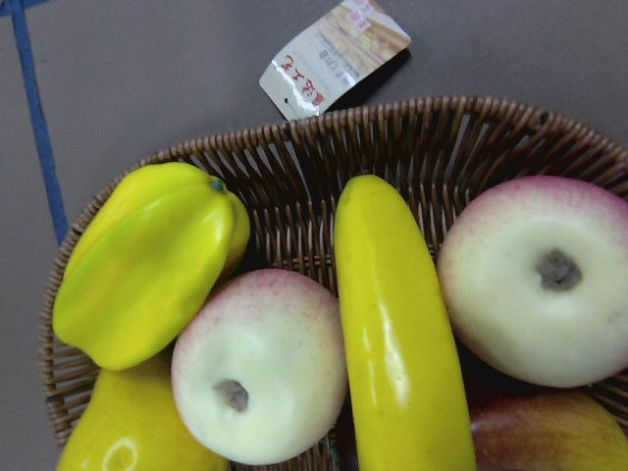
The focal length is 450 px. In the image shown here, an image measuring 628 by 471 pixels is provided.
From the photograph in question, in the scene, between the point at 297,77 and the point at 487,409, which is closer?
the point at 487,409

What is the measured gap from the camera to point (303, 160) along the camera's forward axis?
0.698 ft

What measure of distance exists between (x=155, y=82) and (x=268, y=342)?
168mm

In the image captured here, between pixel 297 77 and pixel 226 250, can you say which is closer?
pixel 226 250

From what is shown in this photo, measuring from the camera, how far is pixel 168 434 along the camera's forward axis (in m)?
0.195

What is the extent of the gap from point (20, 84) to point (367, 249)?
24.2 centimetres

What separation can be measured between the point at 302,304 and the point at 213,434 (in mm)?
62

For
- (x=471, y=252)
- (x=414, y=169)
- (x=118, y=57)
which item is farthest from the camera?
(x=118, y=57)

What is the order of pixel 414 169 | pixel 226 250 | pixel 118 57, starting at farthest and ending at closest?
pixel 118 57 > pixel 414 169 > pixel 226 250

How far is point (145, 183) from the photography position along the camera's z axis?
19.0 centimetres

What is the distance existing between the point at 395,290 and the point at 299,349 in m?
0.045

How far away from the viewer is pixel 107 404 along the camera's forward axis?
0.671ft

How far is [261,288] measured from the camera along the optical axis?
7.44 inches

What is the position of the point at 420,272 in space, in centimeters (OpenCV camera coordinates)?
(3.9, 1.4, 16.9)

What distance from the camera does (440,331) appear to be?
6.29 inches

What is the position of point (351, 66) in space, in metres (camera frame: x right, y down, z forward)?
(0.018, -0.084, 0.226)

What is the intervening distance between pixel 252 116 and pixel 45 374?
0.569 ft

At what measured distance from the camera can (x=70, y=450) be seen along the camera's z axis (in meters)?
0.199

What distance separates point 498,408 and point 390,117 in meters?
0.127

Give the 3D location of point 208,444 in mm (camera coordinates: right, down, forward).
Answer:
(-43, 85, 184)

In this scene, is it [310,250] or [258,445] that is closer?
[258,445]

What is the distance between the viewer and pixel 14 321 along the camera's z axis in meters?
0.285

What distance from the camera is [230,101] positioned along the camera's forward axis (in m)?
0.249
